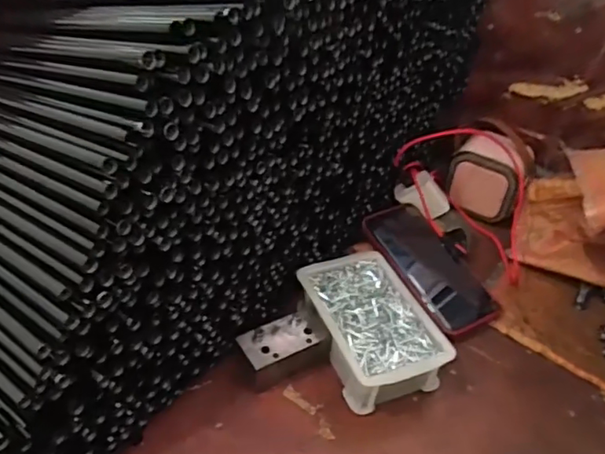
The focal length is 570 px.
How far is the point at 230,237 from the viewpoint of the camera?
1.555 feet

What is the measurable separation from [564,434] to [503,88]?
0.410 meters

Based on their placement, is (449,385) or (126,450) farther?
(449,385)

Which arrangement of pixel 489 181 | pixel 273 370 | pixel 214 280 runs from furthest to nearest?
1. pixel 489 181
2. pixel 273 370
3. pixel 214 280

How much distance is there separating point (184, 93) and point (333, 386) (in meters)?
0.294

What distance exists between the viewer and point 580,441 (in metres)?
0.507

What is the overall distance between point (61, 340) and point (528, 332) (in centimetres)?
44.6

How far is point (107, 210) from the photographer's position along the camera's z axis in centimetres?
38.1

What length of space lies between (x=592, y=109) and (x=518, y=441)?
0.393 metres

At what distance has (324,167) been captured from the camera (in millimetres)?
563

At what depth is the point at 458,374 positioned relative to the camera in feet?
1.805

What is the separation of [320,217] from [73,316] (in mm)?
285

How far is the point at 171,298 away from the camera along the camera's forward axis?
1.472 feet

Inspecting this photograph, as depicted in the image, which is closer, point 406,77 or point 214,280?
point 214,280

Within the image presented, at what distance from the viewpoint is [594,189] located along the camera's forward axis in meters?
0.516

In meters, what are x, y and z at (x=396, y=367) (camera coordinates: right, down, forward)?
(0.081, 0.121, 0.491)

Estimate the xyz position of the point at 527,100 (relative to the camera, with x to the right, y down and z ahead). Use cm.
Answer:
(27.6, -15.5, 70.1)

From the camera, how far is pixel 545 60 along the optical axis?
668 millimetres

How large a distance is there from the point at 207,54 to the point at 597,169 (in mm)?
373

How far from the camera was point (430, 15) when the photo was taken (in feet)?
2.036

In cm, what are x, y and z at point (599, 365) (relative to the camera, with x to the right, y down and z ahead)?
(29.3, 13.7, 56.5)

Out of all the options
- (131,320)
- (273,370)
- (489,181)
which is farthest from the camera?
(489,181)

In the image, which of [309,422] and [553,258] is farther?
[553,258]
